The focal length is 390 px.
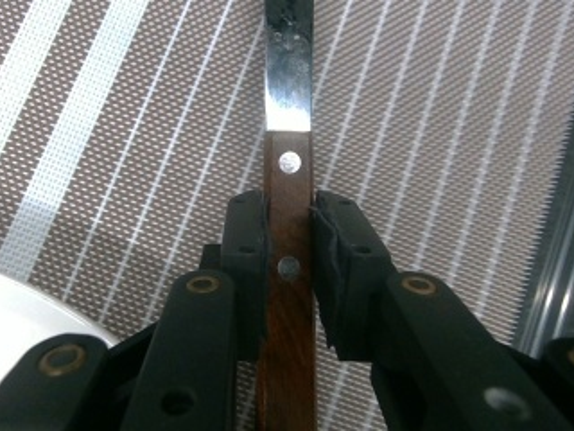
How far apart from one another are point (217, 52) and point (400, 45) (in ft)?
0.210

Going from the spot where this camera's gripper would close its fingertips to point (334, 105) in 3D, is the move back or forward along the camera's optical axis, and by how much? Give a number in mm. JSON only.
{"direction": "forward", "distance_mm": 20}

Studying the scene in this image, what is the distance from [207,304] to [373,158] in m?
0.087

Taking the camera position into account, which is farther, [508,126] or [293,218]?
[508,126]

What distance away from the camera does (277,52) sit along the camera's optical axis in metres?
0.103

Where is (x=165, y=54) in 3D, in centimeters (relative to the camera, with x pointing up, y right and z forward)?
(5.3, -4.0, 12.5)

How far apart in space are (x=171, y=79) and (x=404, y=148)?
0.266ft

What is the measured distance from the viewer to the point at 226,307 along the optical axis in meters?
0.066

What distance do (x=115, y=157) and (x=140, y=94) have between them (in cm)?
2.2

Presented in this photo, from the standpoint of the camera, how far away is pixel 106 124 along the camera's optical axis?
0.119m

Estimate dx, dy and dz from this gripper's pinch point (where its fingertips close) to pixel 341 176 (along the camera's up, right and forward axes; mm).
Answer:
(19, 18, 19)

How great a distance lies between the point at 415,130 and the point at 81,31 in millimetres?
115

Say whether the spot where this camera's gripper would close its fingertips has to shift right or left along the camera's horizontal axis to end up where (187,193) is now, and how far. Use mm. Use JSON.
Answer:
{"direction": "left", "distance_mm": 32}

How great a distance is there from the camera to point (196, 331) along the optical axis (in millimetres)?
60

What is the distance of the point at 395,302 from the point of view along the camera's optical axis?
0.069m

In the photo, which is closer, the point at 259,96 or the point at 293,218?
the point at 293,218

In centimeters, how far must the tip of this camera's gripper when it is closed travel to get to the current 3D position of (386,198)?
4.1

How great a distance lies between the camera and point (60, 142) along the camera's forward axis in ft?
0.381

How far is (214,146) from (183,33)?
39mm

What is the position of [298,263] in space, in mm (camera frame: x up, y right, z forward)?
(-12, 3, 96)

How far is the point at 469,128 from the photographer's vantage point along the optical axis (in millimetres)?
141

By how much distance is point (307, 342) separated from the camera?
92mm

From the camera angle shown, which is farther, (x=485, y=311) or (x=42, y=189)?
(x=485, y=311)

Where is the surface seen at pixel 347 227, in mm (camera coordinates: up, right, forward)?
(-3, 13, 87)

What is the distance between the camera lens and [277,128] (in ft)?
0.328

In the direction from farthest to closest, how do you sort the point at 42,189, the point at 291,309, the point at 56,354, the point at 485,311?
the point at 485,311 > the point at 42,189 > the point at 291,309 > the point at 56,354

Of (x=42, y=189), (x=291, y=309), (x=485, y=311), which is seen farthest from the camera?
(x=485, y=311)
